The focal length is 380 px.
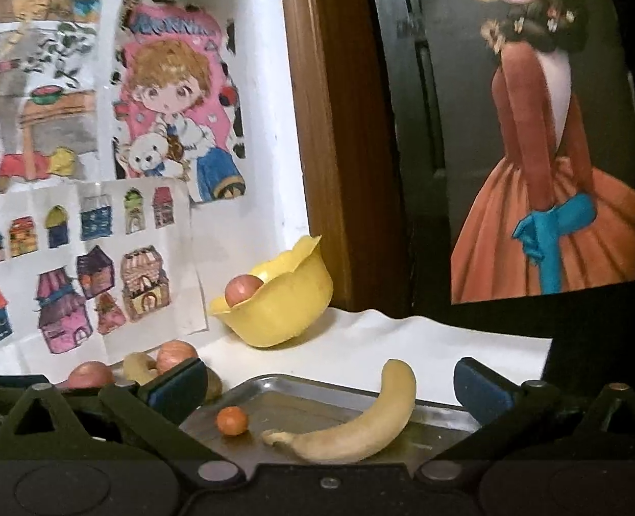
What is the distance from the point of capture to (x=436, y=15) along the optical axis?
2.410 feet

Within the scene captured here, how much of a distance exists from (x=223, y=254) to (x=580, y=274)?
86.0 centimetres

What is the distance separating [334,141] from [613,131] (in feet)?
2.451

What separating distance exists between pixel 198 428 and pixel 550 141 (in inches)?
36.04

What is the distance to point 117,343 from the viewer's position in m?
0.487

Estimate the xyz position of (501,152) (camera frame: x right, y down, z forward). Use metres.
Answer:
(0.421, -0.246, 0.785)

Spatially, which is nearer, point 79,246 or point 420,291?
point 79,246

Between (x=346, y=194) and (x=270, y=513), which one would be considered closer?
(x=270, y=513)

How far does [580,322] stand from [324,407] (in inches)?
32.95

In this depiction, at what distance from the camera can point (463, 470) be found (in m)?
0.053

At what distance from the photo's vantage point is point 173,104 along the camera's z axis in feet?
1.814

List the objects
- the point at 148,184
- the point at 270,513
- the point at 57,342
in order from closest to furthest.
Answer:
the point at 270,513 < the point at 57,342 < the point at 148,184

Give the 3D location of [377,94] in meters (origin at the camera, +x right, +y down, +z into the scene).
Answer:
(0.130, -0.360, 0.779)

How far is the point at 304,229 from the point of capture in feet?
2.436

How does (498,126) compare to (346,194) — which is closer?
(346,194)

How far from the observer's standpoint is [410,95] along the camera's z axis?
2.580 feet

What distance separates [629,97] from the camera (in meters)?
0.701

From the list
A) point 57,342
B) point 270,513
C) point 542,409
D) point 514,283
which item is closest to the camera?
point 270,513

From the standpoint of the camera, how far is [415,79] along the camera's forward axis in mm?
777

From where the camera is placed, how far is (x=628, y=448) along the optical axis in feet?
0.154

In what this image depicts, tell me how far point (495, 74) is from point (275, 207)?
595 mm

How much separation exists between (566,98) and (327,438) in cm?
92.2

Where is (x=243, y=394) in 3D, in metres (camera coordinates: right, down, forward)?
(-0.089, 0.162, 0.430)
